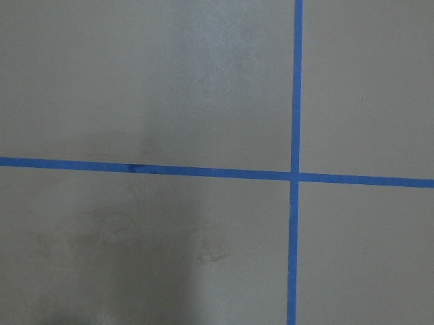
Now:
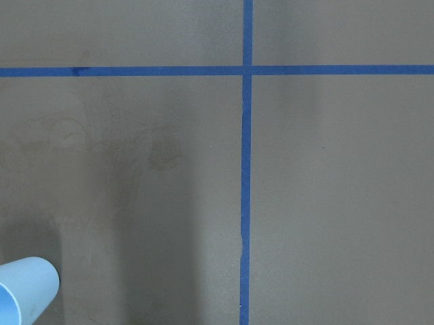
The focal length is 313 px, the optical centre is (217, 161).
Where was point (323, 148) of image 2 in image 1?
[365, 254]
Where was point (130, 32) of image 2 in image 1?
[187, 135]
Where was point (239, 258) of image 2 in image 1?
out of view
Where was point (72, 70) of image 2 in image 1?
[128, 166]
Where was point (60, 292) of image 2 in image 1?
out of view
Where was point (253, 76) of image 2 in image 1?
[300, 183]
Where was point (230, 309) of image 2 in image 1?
out of view
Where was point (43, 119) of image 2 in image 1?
[95, 213]
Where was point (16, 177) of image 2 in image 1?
[60, 270]
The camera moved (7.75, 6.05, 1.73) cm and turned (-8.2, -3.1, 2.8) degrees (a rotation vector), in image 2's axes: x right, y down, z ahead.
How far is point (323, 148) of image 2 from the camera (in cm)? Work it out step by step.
In image 1: (365, 254)
Lens distortion: small
Without the rotation = (365, 254) rotated by (8.2, 3.1, -2.8) degrees = (385, 201)
Shift in x = 385 - 323 = 62 px
Pixels from centre = 385 - 217 = 168 px
Depth = (focal length · move right - pixels from centre · move ahead) / shift = (313 · 7.75 - 168 · 1.73) / 62 = (2425.75 - 290.64) / 62 = 2135.11 / 62 = 34.4 cm
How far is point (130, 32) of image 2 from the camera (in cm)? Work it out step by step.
In image 1: (187, 135)
Lens distortion: small
Without the rotation = (187, 135) rotated by (8.2, 3.1, -2.8) degrees = (201, 90)
Shift in x = 201 - 130 = 71 px
Pixels from centre = 201 - 217 = -16 px
Depth = (focal length · move right - pixels from centre · move ahead) / shift = (313 · 7.75 - (-16) · 1.73) / 71 = (2425.75 - (-27.68)) / 71 = 2453.43 / 71 = 34.6 cm
